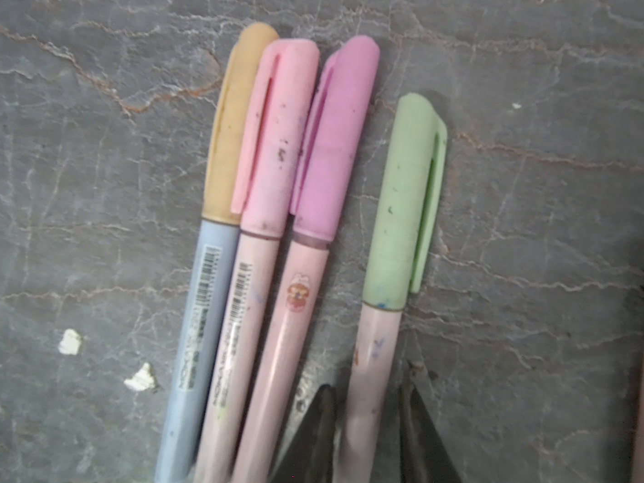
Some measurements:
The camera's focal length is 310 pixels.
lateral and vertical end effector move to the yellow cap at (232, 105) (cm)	left 4.0, then up 7.8
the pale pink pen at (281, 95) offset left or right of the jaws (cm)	left 2.4
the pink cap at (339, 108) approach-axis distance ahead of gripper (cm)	3.4
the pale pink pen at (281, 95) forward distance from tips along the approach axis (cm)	3.5
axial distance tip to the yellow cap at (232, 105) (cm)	3.6
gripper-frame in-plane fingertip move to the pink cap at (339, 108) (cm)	left 0.7, then up 7.7
